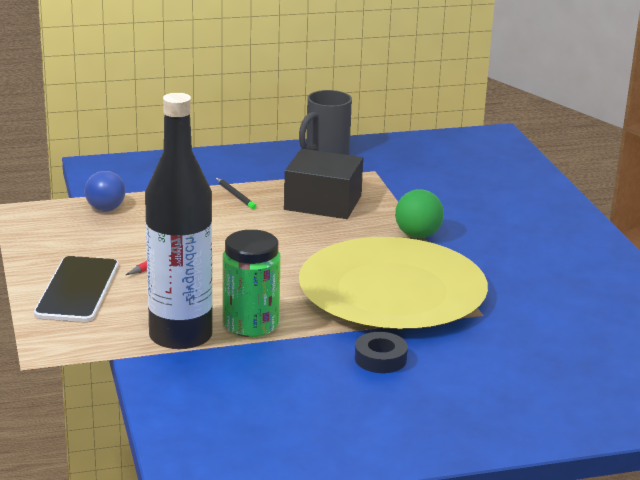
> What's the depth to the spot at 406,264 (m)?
about 1.83 metres
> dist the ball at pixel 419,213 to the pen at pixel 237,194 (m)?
about 0.29 metres
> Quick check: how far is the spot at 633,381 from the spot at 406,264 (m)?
about 0.36 metres
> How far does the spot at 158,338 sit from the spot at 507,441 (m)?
about 0.43 metres
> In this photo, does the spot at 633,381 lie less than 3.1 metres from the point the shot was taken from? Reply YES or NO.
YES
